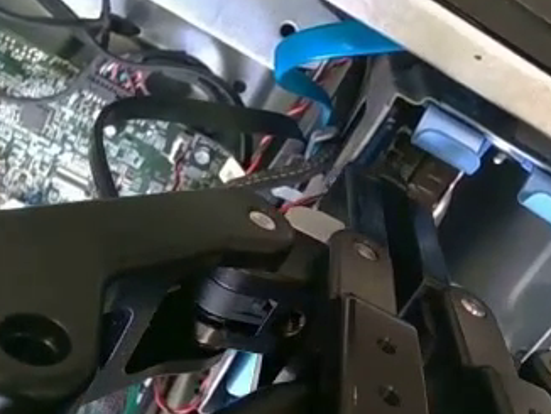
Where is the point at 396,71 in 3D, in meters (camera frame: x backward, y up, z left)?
(-0.157, 0.032, -0.029)

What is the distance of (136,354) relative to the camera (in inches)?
4.19

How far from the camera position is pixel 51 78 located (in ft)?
1.00

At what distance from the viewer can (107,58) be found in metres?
0.29

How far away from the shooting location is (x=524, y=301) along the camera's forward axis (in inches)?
7.76

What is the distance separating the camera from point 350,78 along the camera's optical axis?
0.19 meters

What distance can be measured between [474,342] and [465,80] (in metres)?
0.06

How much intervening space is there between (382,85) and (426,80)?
0.46 inches

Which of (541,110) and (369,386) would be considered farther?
(541,110)

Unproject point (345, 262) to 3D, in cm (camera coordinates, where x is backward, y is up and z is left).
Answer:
(-11.8, -1.0, -1.3)

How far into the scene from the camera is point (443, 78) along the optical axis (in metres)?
0.16

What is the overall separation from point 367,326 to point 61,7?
0.24 meters

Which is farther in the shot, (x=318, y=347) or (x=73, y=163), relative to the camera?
(x=73, y=163)

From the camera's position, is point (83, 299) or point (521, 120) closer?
point (83, 299)

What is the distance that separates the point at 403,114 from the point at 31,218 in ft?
0.31

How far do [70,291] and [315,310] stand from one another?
0.04 metres

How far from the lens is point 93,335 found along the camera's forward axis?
7.7cm

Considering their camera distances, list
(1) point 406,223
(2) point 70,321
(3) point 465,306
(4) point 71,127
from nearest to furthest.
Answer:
(2) point 70,321 → (3) point 465,306 → (1) point 406,223 → (4) point 71,127

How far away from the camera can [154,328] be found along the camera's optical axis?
108 millimetres

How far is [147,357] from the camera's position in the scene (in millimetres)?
108

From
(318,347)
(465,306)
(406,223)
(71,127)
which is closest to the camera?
(318,347)

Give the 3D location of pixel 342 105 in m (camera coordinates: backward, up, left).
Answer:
(-0.190, 0.029, -0.019)

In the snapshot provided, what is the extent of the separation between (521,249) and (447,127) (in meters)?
0.07
